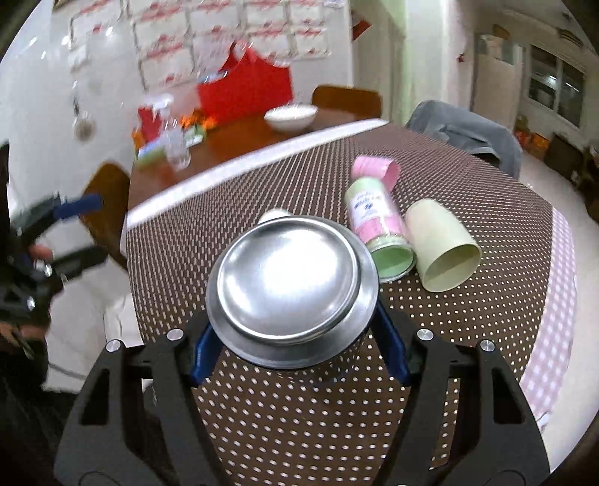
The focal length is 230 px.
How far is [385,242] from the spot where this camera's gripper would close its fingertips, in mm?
125

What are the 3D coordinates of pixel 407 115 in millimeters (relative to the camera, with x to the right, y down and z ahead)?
(1075, -1160, 1944)

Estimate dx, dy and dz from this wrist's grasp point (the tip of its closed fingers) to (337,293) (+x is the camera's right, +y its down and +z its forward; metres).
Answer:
(0.010, -0.017, -0.060)

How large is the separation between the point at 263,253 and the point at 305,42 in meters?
1.438

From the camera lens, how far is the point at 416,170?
1.442ft

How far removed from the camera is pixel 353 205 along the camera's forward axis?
28.3 centimetres

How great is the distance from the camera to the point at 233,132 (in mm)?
731

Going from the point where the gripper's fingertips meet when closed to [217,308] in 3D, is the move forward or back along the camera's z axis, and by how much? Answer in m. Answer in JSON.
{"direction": "back", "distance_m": 0.053}

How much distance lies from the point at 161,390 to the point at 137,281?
312 mm

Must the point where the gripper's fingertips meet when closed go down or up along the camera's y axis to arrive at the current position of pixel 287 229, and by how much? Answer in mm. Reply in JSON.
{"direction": "up", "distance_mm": 37}

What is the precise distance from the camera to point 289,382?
0.596 ft

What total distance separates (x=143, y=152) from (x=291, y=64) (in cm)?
92.1

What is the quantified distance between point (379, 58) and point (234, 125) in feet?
6.120

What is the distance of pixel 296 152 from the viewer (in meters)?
0.536

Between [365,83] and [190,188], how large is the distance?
225.8 centimetres

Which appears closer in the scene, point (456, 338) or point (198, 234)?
point (456, 338)

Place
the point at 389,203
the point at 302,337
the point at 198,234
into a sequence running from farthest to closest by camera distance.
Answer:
the point at 198,234 → the point at 389,203 → the point at 302,337

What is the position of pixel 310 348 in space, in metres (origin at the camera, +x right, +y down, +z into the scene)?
(0.003, 0.034, 0.061)

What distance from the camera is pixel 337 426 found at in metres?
0.145

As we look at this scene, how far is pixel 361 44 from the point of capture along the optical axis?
168.7cm

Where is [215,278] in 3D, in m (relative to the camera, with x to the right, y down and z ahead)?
(-0.032, 0.018, 0.082)

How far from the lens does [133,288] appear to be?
0.269 meters

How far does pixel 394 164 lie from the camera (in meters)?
0.364

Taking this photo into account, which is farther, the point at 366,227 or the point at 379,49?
the point at 379,49

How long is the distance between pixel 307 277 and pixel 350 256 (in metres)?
0.017

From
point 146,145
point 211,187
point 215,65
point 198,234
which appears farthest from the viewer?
point 215,65

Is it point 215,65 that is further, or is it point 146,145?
point 215,65
